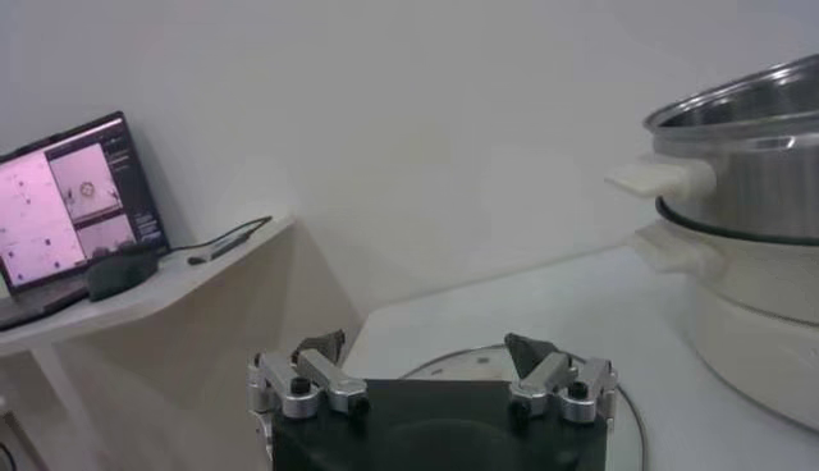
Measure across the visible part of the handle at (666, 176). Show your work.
Real size ≈ 7.9 cm
Edges: (609, 174), (716, 178)
Size in the image = √((716 - 609)² + (178 - 174)²) = 107 px
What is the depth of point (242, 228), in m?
0.708
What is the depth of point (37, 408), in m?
0.957
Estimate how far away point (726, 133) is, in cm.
25.2
